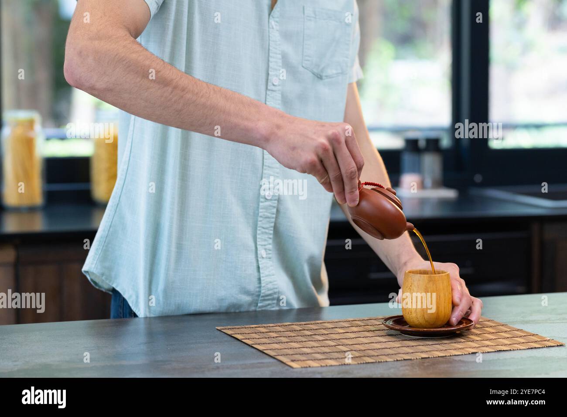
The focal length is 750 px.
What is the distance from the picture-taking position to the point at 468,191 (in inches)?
121

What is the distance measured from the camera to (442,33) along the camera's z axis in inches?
125

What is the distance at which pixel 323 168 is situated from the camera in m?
1.10

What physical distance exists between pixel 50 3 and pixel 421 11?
4.86 ft

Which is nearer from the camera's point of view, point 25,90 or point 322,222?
point 322,222

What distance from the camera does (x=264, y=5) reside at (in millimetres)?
1421

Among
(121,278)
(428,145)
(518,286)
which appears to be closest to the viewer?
(121,278)

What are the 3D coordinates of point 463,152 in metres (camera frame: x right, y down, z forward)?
(0.76, -0.24, 3.19)

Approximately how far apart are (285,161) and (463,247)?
1435 mm

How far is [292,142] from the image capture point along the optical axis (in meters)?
1.10

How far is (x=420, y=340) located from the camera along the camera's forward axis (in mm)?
1157

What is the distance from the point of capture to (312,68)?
1.49 meters

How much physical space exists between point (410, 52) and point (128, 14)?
213 centimetres

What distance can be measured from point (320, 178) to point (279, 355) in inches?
10.4

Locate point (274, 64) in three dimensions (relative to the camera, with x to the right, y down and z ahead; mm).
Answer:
(-16, -275, 1441)

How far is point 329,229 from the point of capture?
234cm

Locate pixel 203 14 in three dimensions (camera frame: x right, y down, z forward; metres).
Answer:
(-0.15, -0.35, 1.36)

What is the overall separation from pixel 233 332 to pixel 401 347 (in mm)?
269

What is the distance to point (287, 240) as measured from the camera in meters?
1.47

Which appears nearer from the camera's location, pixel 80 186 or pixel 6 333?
pixel 6 333

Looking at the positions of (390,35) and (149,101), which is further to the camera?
(390,35)

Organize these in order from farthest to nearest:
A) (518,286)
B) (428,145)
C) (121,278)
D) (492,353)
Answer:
(428,145) > (518,286) > (121,278) > (492,353)

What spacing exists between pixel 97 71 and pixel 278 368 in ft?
1.71
